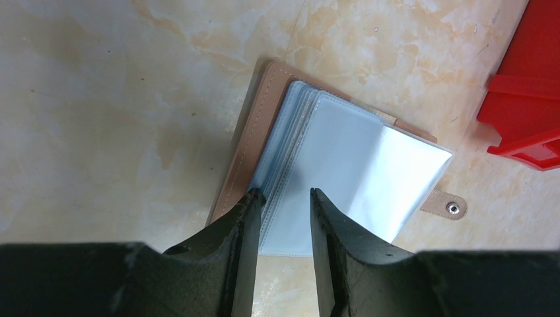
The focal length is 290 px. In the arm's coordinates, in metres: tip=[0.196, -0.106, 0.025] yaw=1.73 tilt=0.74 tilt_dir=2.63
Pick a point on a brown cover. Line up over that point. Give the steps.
Brown cover: pixel (279, 76)
Going straight down, the gripper lands at: (282, 193)
Offset right in the image ≈ 0.002 m
Offset up in the image ≈ 0.059 m
Image right, in the arm's axes = (cos(yaw), sin(yaw)) = (cos(1.73), sin(1.73)) = (-0.159, 0.987)
Image up, in the arm's axes = (-sin(yaw), cos(yaw)) = (-0.987, -0.159)
Move = offset right × image right + offset up × image up = 0.002 × (-0.159, 0.987) + 0.059 × (-0.987, -0.159) = (-0.059, -0.007) m
New position = tip + move = (0.196, -0.106) + (-0.059, -0.007) = (0.137, -0.113) m
Distance to move = √((-0.059)² + (-0.007)²) = 0.059 m
Lined up before moving (within 0.02 m)? 0.059 ≥ 0.02, so no
